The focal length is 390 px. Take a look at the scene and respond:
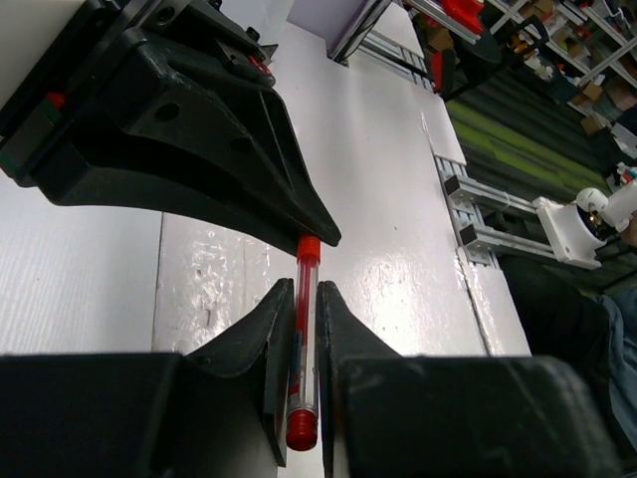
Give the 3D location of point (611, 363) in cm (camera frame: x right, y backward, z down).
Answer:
(69.7, -92.5, 28.6)

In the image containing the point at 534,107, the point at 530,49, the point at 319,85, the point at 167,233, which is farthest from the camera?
the point at 534,107

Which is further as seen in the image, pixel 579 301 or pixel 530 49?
pixel 530 49

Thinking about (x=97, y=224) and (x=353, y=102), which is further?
(x=353, y=102)

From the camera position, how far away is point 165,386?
0.033 metres

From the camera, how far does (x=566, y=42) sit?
4.032m

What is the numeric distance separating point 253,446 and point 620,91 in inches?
221.85

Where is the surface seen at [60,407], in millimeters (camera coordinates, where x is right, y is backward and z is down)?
(-21, -31, 13)

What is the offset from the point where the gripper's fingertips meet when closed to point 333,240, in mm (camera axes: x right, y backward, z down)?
(12, -43, -18)

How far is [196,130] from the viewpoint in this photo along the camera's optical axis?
12.4cm

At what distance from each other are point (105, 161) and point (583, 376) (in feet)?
3.705

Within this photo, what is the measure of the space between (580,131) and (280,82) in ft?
16.990

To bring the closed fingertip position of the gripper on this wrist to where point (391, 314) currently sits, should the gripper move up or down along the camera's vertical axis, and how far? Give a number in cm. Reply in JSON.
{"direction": "down", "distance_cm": 7.7}

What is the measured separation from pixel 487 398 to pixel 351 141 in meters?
0.651

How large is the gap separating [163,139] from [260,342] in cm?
7.2

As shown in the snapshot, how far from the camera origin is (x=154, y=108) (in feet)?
0.349

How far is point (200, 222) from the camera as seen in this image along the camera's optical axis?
428 mm

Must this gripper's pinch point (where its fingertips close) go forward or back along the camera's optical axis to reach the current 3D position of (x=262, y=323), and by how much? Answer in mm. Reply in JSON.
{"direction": "back", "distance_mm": 50}

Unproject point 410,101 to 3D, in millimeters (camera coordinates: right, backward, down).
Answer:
(195, -846, -313)

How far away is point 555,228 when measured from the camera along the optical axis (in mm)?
949

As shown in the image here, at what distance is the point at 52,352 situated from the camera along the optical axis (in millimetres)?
305

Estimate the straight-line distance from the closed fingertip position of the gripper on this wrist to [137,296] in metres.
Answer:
0.267

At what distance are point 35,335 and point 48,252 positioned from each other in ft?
0.239

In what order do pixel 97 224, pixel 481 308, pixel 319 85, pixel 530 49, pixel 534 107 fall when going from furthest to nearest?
pixel 534 107 > pixel 530 49 > pixel 319 85 > pixel 481 308 > pixel 97 224

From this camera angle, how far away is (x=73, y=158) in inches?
4.31

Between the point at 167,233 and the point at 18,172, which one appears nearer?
the point at 18,172

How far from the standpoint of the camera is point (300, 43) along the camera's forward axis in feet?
2.308
